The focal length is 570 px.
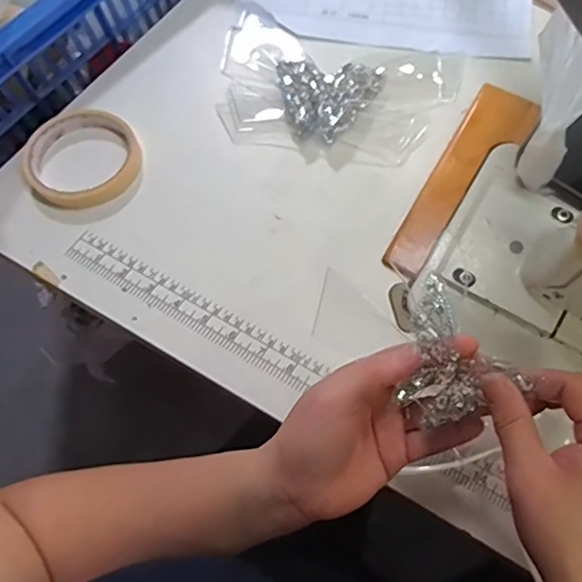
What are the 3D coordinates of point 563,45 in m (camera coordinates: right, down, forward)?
(0.195, -0.177, 0.379)

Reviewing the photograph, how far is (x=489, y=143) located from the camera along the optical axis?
463mm

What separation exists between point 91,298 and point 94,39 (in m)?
0.274

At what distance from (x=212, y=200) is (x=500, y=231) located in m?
0.240

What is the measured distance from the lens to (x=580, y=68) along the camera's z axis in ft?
1.207

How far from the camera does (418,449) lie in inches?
13.35

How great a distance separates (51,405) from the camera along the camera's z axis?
1.249 meters

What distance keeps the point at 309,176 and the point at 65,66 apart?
0.264 meters

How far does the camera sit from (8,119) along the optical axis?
574mm

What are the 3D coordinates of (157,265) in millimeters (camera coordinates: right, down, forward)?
(-100, -21, 481)

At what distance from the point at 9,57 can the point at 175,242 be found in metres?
0.210

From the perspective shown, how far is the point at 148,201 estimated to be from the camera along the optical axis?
1.663 feet

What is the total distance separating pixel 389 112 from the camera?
513mm

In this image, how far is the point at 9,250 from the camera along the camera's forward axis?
0.506 meters

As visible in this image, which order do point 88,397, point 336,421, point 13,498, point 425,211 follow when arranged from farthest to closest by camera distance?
point 88,397, point 425,211, point 13,498, point 336,421

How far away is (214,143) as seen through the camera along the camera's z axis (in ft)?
1.701

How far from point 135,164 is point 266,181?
0.108 m

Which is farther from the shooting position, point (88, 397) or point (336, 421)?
point (88, 397)

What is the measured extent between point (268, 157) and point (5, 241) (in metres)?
0.220

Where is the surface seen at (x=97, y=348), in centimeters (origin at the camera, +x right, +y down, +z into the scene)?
(-32.4, 9.9, 109.2)

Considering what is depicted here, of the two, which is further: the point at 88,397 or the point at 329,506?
the point at 88,397

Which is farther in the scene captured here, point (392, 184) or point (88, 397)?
point (88, 397)

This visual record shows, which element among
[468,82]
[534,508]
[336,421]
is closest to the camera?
[534,508]
